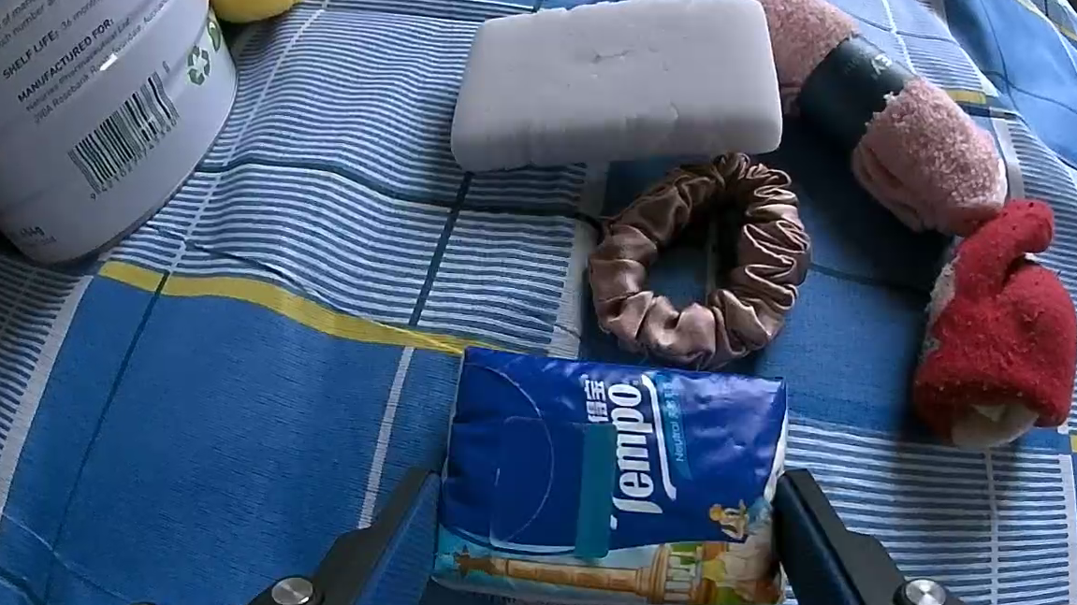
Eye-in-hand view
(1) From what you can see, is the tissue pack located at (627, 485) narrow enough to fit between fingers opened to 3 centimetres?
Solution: No
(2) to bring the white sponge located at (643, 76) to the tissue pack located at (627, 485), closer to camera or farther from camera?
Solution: Closer
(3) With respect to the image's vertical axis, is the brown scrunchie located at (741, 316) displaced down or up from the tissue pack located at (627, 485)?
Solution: Up
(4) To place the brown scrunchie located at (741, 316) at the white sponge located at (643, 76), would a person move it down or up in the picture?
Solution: Up
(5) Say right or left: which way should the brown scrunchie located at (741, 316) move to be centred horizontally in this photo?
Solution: Left
